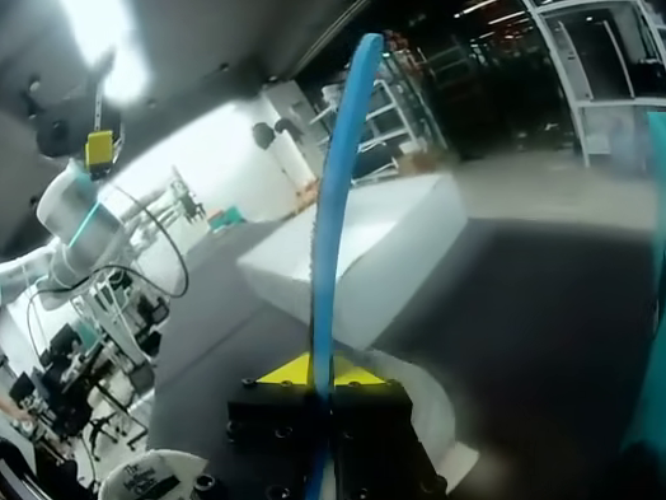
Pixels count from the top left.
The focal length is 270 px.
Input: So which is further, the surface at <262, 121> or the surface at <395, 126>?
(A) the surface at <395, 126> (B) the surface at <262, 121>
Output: (B) the surface at <262, 121>
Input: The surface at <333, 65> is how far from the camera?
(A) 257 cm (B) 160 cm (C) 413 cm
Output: (C) 413 cm
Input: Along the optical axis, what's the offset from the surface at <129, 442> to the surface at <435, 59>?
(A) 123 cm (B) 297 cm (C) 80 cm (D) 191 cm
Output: (D) 191 cm
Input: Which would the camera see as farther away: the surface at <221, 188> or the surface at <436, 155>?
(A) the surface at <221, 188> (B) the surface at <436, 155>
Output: (A) the surface at <221, 188>
